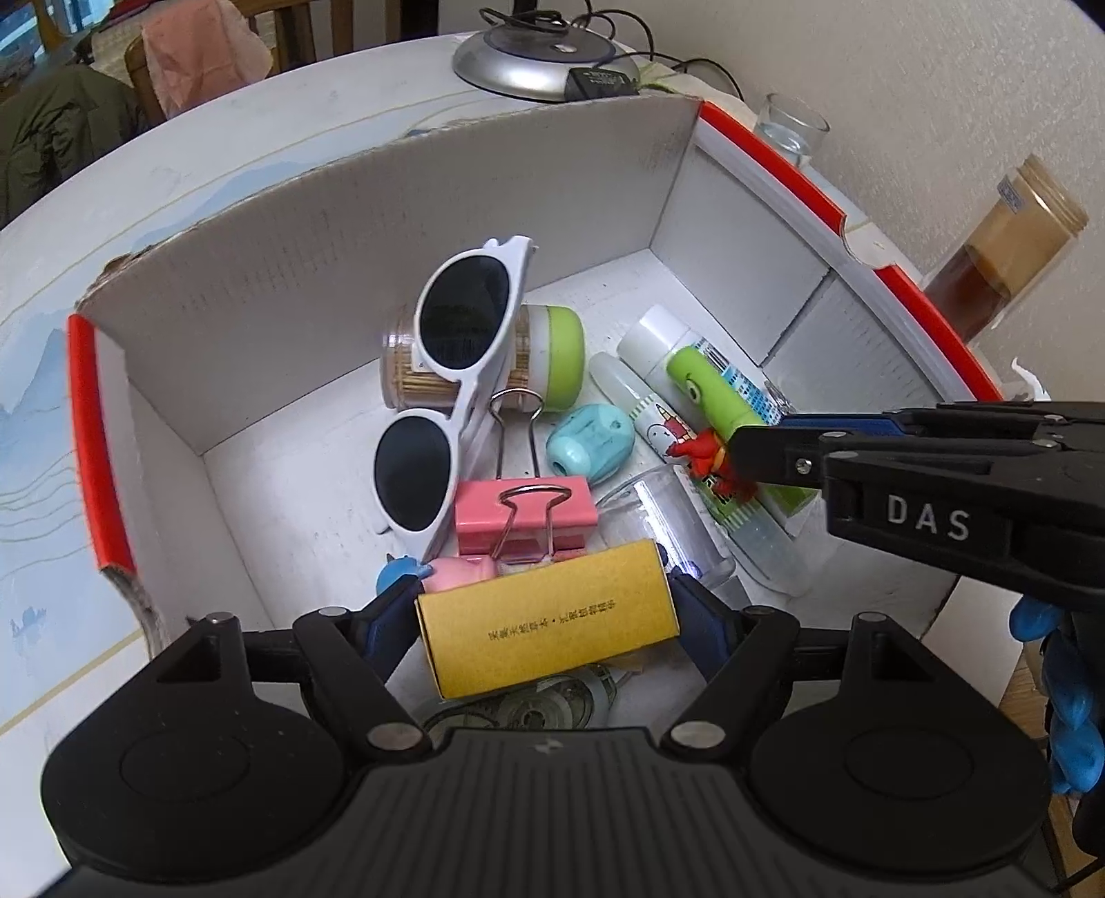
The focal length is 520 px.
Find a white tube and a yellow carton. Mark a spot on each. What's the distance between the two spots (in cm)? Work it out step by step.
White tube: at (664, 339), depth ≈ 22.4 cm
Yellow carton: at (550, 619), depth ≈ 12.8 cm
Gap across the image ≈ 10.8 cm
Depth gap = 22.4 − 12.8 = 9.6 cm
Straight-line distance = √(gap across the image² + depth gap²) = √(10.8² + 9.6²) = 14.4 cm
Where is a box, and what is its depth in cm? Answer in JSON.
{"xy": [346, 228], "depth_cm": 16.5}
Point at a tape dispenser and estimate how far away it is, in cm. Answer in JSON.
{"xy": [546, 705], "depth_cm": 16.4}
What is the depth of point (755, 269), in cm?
23.3
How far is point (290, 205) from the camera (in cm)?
14.2
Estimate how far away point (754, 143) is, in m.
0.190
